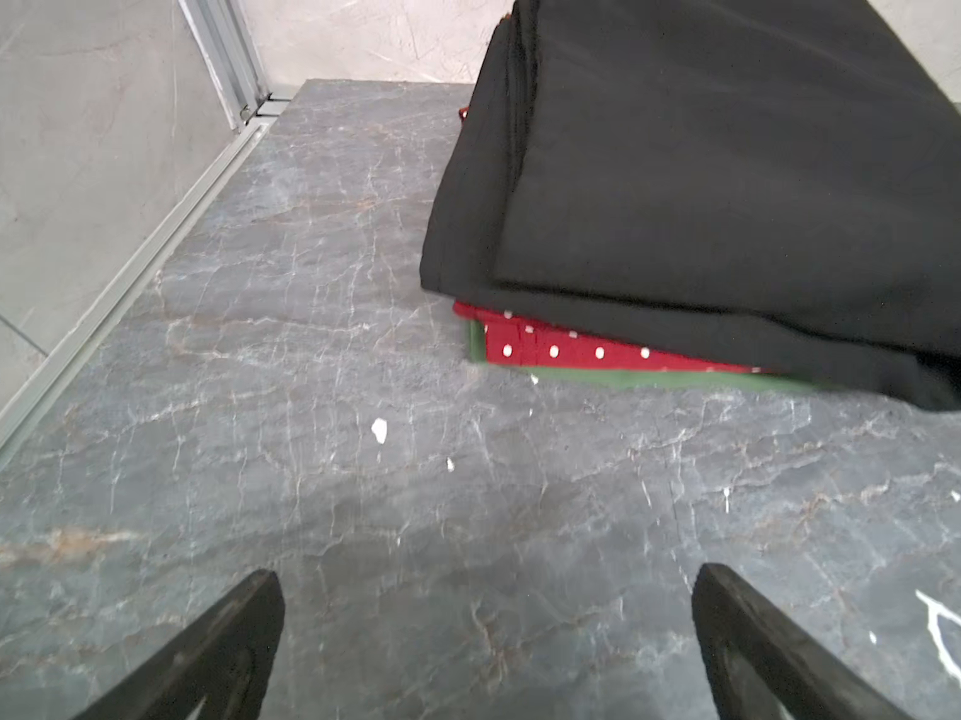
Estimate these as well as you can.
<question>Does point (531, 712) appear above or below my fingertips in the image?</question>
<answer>In the image, point (531, 712) is below the fingertips.</answer>
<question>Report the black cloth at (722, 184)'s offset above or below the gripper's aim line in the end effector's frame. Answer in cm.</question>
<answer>You'd move 7.4cm up.</answer>
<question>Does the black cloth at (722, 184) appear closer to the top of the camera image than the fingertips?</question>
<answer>Yes.</answer>
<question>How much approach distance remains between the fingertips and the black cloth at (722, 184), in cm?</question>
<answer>About 8.7cm.</answer>
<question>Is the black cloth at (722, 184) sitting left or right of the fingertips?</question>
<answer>Right for the black cloth at (722, 184).</answer>
